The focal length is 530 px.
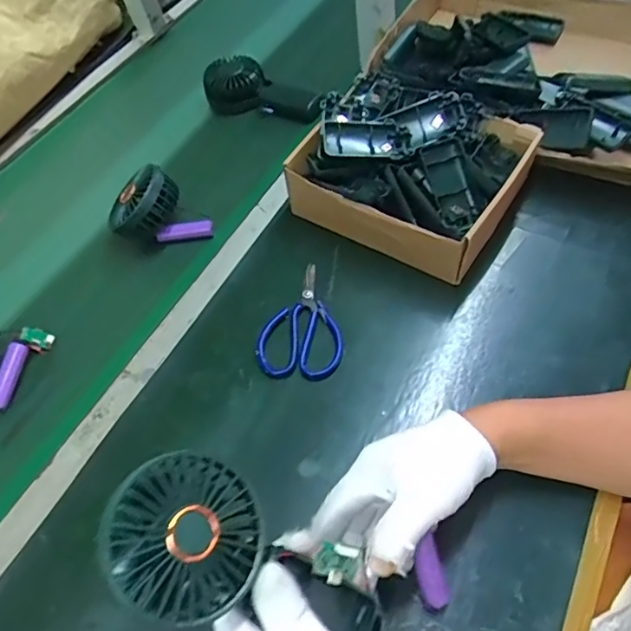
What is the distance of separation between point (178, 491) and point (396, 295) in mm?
340

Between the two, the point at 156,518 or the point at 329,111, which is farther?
the point at 329,111

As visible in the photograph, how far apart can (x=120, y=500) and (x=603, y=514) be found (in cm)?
35.2

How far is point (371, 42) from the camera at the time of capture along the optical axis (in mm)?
701

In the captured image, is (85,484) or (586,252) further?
(586,252)

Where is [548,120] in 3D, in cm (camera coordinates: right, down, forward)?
(25.5, -21.4, 57.9)

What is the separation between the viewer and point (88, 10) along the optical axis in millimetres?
828

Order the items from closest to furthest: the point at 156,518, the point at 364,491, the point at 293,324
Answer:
the point at 156,518, the point at 364,491, the point at 293,324

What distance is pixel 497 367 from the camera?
1.565ft

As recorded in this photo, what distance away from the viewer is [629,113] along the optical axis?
0.639 metres

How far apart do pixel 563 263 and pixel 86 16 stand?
794mm

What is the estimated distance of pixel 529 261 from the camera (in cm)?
54.7

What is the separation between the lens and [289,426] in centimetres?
46.5

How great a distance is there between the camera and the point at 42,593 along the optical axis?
1.326 feet

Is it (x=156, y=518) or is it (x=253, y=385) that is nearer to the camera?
(x=156, y=518)

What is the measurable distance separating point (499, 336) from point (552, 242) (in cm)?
13.9

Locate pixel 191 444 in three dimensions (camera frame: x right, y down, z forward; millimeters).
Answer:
(-108, 112, 460)

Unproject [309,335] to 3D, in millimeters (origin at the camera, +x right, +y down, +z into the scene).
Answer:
(-5, 19, 508)

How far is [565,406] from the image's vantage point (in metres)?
0.393

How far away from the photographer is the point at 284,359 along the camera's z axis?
49.9 cm

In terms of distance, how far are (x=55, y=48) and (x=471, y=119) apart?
2.053 ft

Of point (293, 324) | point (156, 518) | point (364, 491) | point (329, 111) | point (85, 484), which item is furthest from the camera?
point (329, 111)

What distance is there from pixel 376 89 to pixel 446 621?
52.8 centimetres
